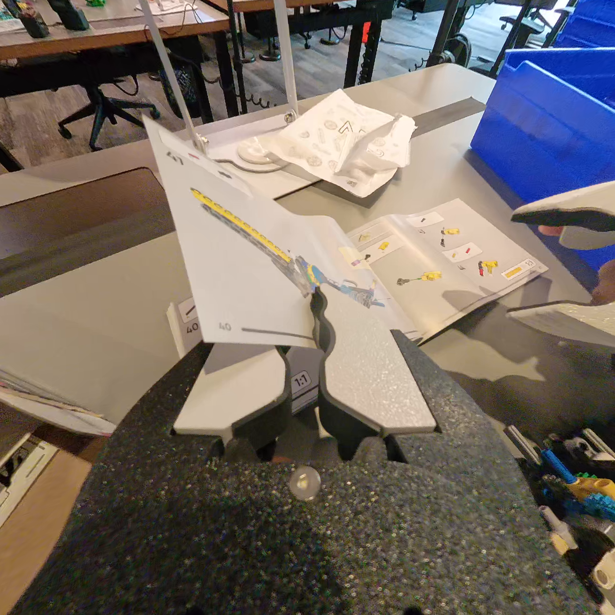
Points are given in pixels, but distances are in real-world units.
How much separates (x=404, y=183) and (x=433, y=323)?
0.699ft

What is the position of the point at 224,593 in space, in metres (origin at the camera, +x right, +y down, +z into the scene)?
(-0.012, 0.042, 0.038)

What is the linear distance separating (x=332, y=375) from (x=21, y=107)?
340.4cm

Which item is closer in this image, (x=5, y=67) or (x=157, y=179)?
(x=157, y=179)

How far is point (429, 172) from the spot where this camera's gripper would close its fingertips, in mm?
313

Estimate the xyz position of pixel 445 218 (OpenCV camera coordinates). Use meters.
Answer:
(0.158, -0.101, 0.295)

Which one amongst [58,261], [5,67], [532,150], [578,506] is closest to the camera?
[578,506]

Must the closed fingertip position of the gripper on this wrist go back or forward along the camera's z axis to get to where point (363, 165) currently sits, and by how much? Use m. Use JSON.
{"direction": "forward", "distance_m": 0.189}

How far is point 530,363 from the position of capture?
211mm

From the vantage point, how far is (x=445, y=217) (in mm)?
296

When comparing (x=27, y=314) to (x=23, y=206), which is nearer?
(x=27, y=314)

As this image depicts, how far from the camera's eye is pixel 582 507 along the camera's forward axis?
0.128 meters

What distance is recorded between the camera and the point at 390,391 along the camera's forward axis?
72 mm

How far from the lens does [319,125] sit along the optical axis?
13.94 inches

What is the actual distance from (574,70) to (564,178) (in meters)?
0.191

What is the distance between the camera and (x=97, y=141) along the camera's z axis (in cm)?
182.5

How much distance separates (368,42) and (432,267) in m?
2.581

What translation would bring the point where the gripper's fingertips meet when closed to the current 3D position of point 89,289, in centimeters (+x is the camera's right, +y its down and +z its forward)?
(-19.1, -0.7, 8.3)

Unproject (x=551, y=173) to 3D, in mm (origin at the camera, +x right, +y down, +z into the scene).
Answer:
(270, -149, 286)

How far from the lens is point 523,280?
0.830 feet

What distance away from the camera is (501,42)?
3.061 meters

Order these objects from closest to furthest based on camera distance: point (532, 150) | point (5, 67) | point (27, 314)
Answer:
point (27, 314), point (532, 150), point (5, 67)

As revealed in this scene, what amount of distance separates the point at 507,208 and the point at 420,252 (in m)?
0.171

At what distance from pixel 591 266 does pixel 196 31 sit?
5.102 ft

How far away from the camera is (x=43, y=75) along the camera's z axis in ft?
3.251

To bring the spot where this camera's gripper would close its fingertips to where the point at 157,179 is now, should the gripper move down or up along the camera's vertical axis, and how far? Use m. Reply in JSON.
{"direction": "up", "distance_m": 0.146}

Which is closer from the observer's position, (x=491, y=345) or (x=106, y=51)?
(x=491, y=345)
